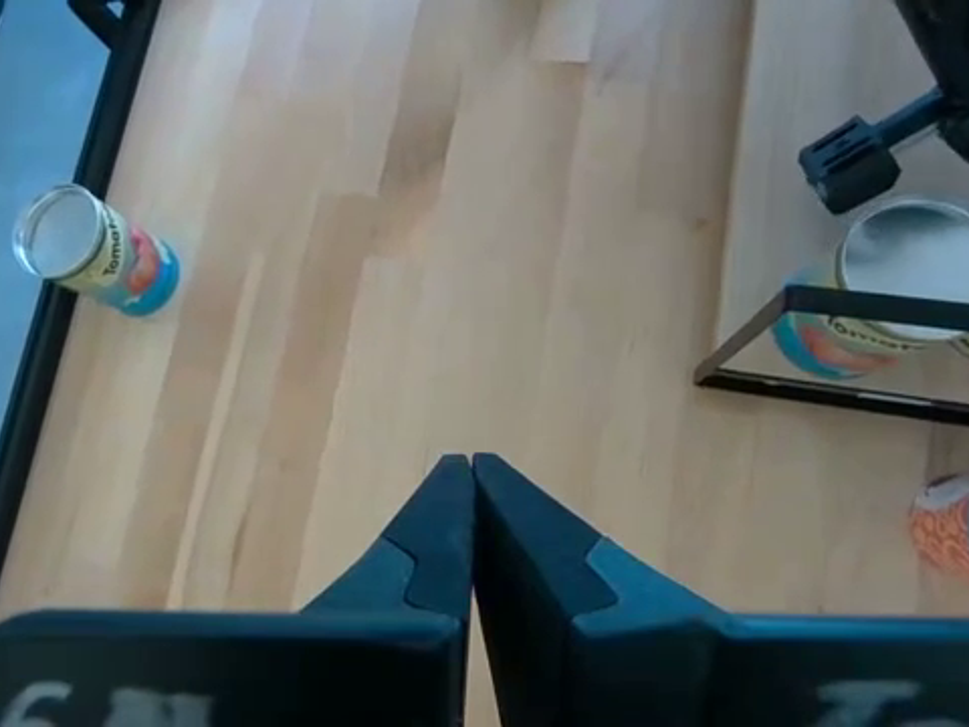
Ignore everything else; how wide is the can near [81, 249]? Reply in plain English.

I'd say 6.1cm.

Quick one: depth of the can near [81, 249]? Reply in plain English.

Maybe 43.9cm.

